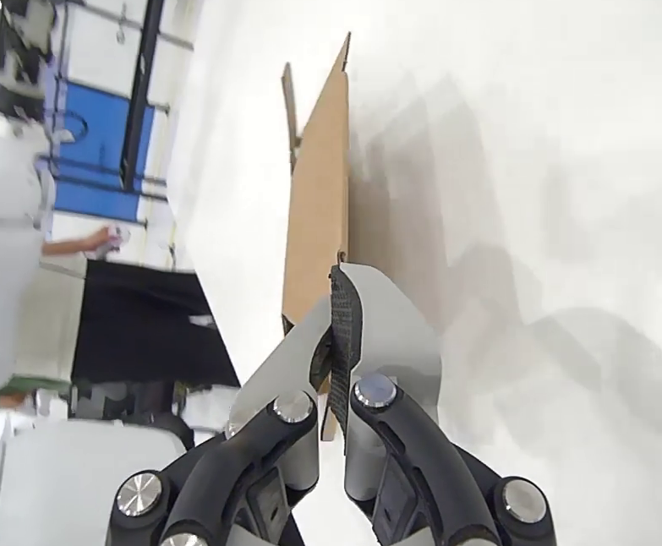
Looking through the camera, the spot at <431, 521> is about 6.4 cm away.
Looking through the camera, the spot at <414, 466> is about 7.1 cm away.
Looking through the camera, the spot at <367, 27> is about 26.8 cm away.
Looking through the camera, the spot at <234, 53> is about 52.4 cm away.
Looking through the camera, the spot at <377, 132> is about 24.6 cm away.
